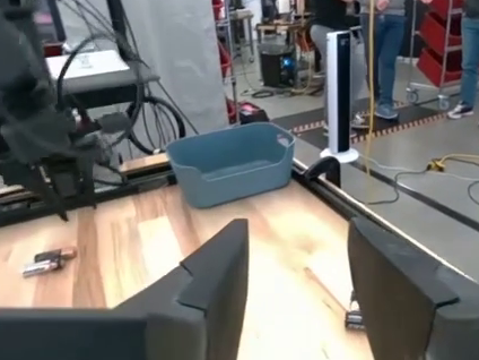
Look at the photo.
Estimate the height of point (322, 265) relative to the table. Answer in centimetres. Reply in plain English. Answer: Point (322, 265) is 0.0 cm above the table.
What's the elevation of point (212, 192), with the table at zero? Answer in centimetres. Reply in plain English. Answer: Point (212, 192) is 2.8 cm above the table.
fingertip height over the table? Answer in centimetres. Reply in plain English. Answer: To bring its tips level with the table, the hand must descend 22.4 cm.
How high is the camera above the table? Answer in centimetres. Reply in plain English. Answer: The lens's height over the table is 28.8 cm.
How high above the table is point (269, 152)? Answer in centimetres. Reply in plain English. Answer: Measured up from the table, point (269, 152) is at 2.4 cm.
